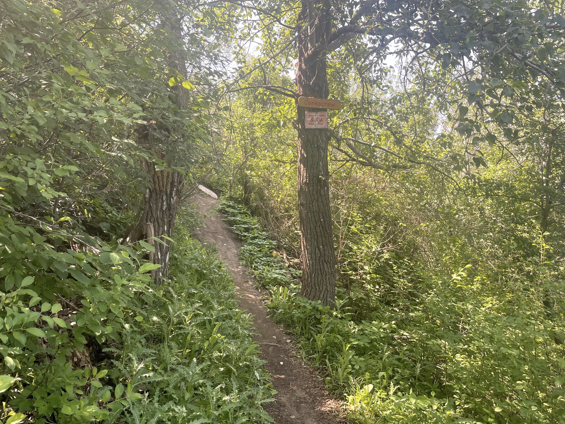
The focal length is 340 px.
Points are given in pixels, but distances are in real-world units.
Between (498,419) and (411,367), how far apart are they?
4.20ft

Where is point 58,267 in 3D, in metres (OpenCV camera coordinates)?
(-1.24, 0.31, 1.93)

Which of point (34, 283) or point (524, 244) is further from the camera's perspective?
point (524, 244)

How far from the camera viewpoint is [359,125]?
254 inches

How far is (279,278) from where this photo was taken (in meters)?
6.93

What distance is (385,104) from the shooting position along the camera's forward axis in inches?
238

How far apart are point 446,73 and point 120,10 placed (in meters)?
4.31

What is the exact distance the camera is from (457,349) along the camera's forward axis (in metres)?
3.93

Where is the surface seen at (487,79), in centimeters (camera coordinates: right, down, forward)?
(209, -135, 332)

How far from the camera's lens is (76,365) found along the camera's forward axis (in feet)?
9.56

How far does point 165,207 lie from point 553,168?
666 cm

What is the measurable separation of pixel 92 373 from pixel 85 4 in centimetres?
284

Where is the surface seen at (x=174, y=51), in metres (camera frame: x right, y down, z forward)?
(-1.07, -1.60, 3.42)

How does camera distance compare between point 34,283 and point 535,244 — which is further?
point 535,244

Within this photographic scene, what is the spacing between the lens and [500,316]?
3833 millimetres

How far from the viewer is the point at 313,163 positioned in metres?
5.49

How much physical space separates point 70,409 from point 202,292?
117 inches

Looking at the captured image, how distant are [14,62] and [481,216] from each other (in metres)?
7.00

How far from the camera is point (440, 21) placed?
140 inches

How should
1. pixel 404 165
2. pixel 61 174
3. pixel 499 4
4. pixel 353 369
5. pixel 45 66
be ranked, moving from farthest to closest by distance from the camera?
pixel 404 165 > pixel 353 369 > pixel 499 4 > pixel 45 66 > pixel 61 174

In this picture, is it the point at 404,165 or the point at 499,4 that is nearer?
the point at 499,4

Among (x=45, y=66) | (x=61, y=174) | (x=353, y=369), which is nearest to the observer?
(x=61, y=174)

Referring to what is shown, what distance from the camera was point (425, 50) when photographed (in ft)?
12.4
